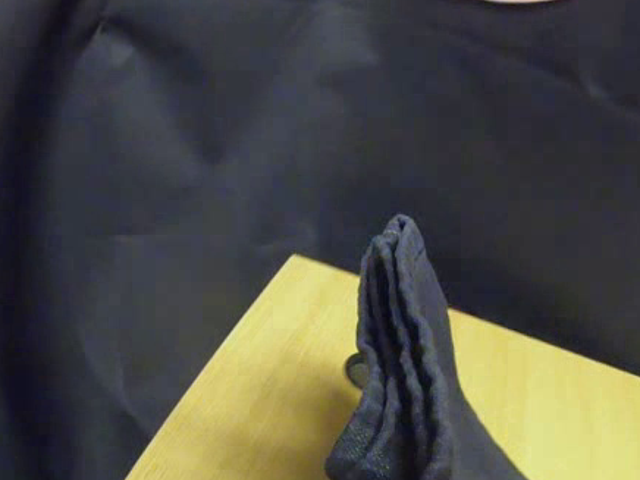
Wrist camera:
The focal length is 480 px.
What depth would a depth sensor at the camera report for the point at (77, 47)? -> 0.473 m
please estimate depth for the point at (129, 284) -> 0.679 m
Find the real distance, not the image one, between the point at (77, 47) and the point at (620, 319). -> 0.777 m
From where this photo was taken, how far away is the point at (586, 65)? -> 0.420 m
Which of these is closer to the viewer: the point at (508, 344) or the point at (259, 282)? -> the point at (508, 344)
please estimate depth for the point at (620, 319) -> 0.501 m
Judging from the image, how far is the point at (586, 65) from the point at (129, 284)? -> 0.688 m
